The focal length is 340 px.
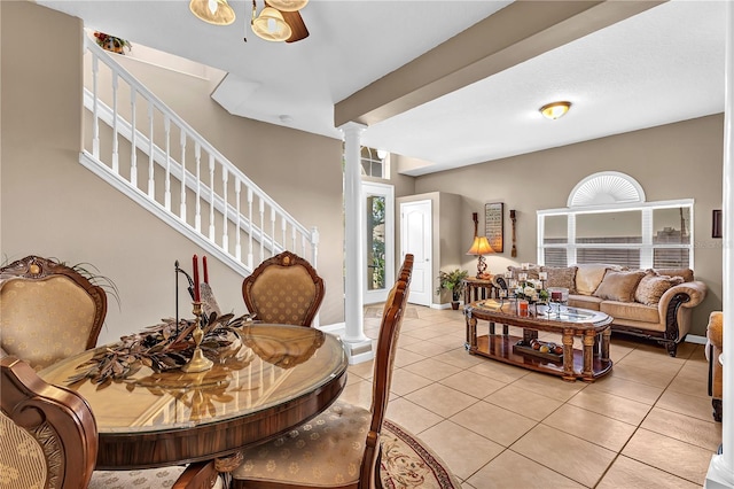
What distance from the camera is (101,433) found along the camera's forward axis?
878 mm

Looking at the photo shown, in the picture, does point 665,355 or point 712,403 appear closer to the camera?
point 712,403

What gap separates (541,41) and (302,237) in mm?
3086

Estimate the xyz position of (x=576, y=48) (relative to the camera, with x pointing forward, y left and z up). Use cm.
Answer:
(262, -162, 151)

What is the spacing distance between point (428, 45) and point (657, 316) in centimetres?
375

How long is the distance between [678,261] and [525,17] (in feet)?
13.4

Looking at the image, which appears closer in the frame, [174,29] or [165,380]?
[165,380]

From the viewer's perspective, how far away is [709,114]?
13.2 feet

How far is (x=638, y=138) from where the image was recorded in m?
4.58

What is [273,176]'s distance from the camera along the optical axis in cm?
459

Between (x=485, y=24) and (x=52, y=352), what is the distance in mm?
3187

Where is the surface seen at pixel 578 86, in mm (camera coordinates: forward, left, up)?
(3256, -2025, 1510)

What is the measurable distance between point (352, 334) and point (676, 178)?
14.7 feet

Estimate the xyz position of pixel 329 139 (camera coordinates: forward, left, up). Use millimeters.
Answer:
(5082, 557, 1568)

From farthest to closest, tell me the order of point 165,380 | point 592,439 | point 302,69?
1. point 302,69
2. point 592,439
3. point 165,380

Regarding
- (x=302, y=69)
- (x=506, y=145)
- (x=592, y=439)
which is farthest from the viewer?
(x=506, y=145)

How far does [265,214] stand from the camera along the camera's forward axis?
4.48m

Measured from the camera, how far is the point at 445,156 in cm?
589

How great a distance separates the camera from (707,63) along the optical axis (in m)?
2.83

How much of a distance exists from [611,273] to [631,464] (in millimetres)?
3168

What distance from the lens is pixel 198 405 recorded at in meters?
1.03

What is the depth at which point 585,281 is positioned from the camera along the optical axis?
15.4ft

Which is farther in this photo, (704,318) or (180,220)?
(704,318)
